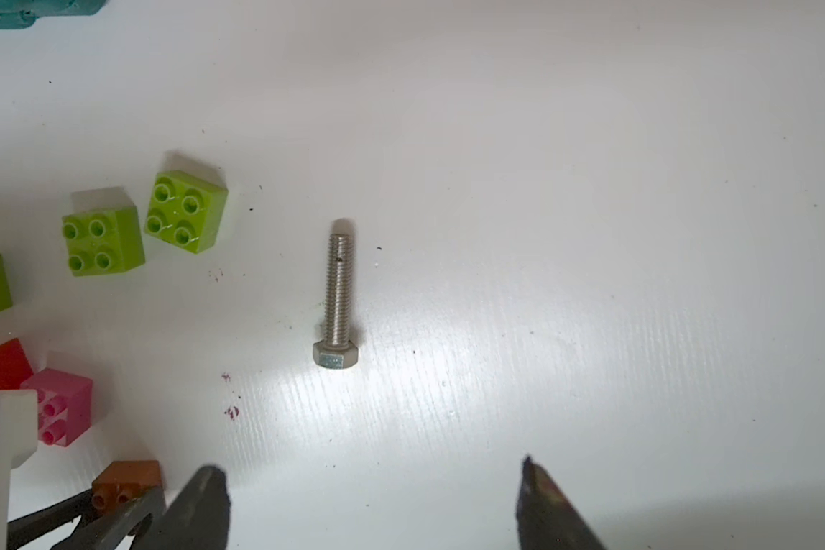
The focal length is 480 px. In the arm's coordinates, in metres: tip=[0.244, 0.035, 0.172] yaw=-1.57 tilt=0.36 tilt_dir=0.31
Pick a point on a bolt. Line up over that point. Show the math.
Bolt: at (335, 351)
Spot straight below the gripper: (406, 286)
Gap right in the picture ~ -0.036 m
Gap up in the picture ~ -0.030 m
Picture right, in the arm's axes = (cos(yaw), sin(yaw)) = (cos(-1.57), sin(-1.57)) = (0.001, -1.000)
Picture up, in the arm's axes = (-sin(yaw), cos(yaw)) = (1.000, 0.001)
Move = gap right * picture right + gap up * picture up = -0.036 * (0.001, -1.000) + (-0.030) * (1.000, 0.001) = (-0.030, 0.036) m
New position = tip + move = (0.244, 0.035) + (-0.030, 0.036) = (0.214, 0.071) m
Distance to move = sqrt((-0.030)**2 + 0.036**2) = 0.047 m
Lined up before moving (within 0.02 m)? 0.047 >= 0.02, so no
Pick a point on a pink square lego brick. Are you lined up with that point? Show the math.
Pink square lego brick: at (62, 390)
Spot straight below the gripper: (406, 286)
Gap right in the picture ~ -0.198 m
Gap up in the picture ~ -0.062 m
Picture right, in the arm's axes = (cos(yaw), sin(yaw)) = (cos(-1.57), sin(-1.57)) = (0.001, -1.000)
Picture up, in the arm's axes = (-sin(yaw), cos(yaw)) = (1.000, 0.001)
Move = gap right * picture right + gap up * picture up = -0.198 * (0.001, -1.000) + (-0.062) * (1.000, 0.001) = (-0.062, 0.198) m
New position = tip + move = (0.244, 0.035) + (-0.062, 0.198) = (0.182, 0.233) m
Distance to move = sqrt((-0.062)**2 + 0.198**2) = 0.207 m
Lined up (within 0.02 m)? 0.207 >= 0.02, so no
